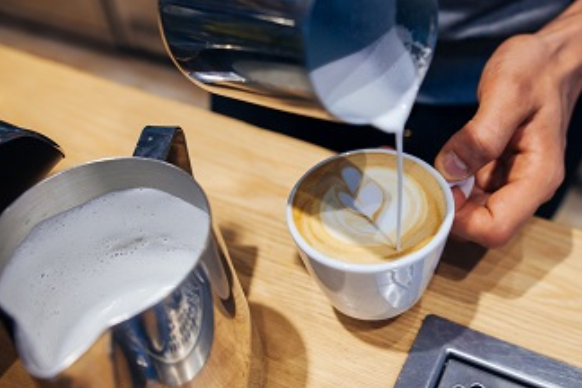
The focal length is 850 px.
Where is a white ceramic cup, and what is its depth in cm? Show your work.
Pixel: (376, 275)
Edges: (320, 288), (467, 189)
Size in pixels = √((467 - 320)² + (288 - 189)²) = 177 px
Real size ≈ 8.8 cm
Distance = focal length × real size / size in pixels = 850 × 8.8 / 177 = 42.3 cm
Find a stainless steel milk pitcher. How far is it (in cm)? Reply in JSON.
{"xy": [153, 351], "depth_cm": 33.5}
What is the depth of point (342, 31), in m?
0.40
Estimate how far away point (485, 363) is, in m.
0.44
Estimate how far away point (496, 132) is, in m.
0.48
